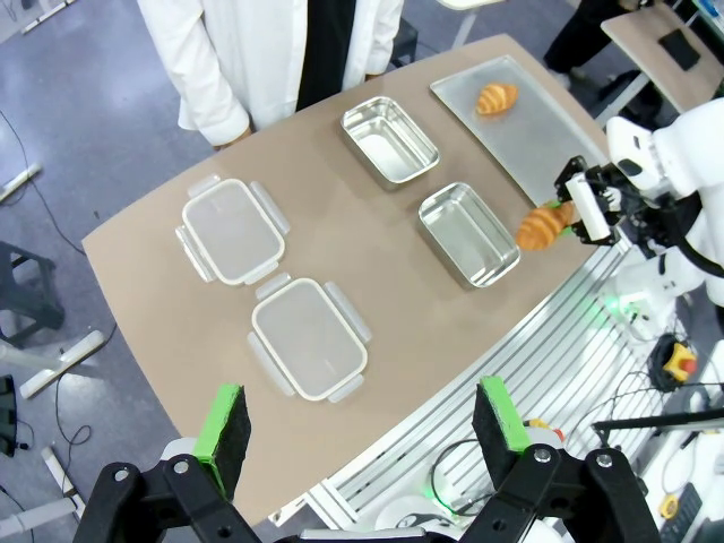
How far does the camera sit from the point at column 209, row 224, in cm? Close to 69.3 cm.
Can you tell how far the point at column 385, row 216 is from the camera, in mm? Depth: 751 mm.
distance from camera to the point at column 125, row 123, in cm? That's 165.8 cm.
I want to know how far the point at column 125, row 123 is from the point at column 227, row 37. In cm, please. My estimate is 144.3 cm.
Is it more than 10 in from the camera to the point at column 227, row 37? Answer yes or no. yes
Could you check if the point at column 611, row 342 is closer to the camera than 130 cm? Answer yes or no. yes
